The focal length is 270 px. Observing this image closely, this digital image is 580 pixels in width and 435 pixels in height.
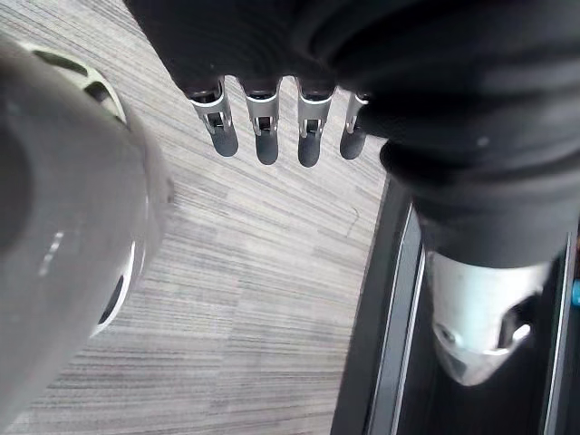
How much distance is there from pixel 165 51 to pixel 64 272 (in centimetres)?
16.3

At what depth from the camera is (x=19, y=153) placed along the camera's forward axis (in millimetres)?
133

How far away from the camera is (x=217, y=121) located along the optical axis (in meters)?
0.14

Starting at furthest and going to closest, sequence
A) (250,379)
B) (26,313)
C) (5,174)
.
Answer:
(250,379) > (26,313) > (5,174)

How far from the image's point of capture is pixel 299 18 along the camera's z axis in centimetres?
6.2

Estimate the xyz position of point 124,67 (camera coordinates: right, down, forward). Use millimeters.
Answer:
(-349, -317, 554)

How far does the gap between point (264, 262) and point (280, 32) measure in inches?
27.77

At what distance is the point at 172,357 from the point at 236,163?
48.4cm

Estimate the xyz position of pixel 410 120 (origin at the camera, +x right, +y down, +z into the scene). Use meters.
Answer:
(0.026, -0.024, 0.063)

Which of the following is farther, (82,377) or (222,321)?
(222,321)

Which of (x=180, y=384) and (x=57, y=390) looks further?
(x=180, y=384)

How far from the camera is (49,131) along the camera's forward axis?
14.9 cm

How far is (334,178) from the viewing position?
874 millimetres

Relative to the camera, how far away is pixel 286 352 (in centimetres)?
79.9

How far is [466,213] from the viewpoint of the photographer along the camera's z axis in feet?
0.23

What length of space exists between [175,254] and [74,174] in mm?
493

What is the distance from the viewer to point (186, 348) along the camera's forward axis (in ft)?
2.12

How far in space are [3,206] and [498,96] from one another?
0.643ft

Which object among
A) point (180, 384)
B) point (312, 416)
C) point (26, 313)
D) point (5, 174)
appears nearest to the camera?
point (5, 174)

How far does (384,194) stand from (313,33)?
3.287 ft

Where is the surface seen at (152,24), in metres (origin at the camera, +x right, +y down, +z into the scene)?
(-0.036, -0.050, 0.068)

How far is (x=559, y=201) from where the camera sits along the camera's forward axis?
6.2 cm

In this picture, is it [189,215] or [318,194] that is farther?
[318,194]
